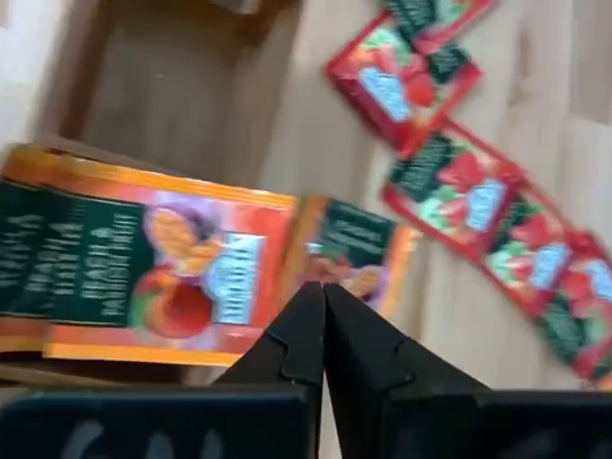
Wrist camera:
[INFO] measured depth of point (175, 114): 0.187 meters
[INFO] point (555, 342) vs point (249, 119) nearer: point (249, 119)
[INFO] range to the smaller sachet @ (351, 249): 0.217 meters
